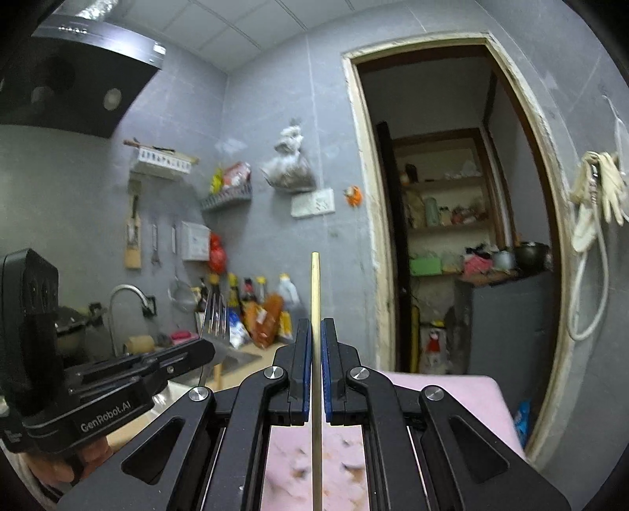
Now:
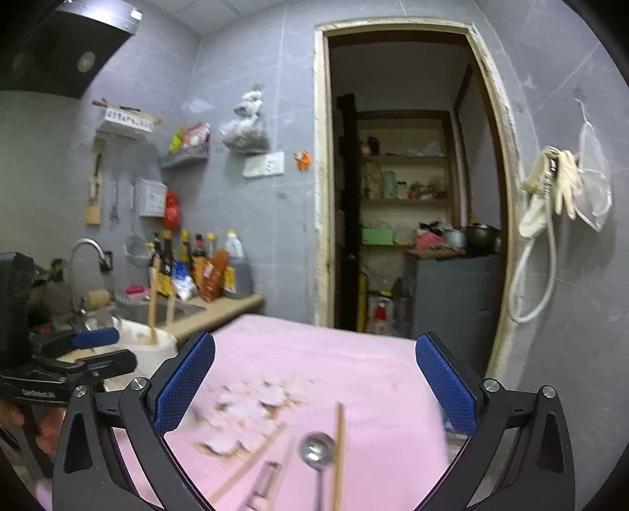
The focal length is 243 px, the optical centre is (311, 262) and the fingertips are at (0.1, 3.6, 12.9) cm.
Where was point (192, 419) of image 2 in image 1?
[268, 488]
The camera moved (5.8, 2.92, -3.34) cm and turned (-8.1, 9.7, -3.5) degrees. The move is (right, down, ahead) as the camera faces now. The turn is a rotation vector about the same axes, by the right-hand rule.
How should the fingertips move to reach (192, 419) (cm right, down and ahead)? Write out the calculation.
Match in image 1: (268, 488)
Lens distortion: too large to triangulate
Depth: about 24.2 cm
Right of the camera: about -15.8 cm
Down from the camera: about 20.7 cm
Offset = (right, down, depth) - fingertips = (-15.8, 20.7, 24.2) - (0.1, 3.6, 12.9) = (-15.9, 17.1, 11.3) cm
If I closed now, would that point be between the fingertips? no
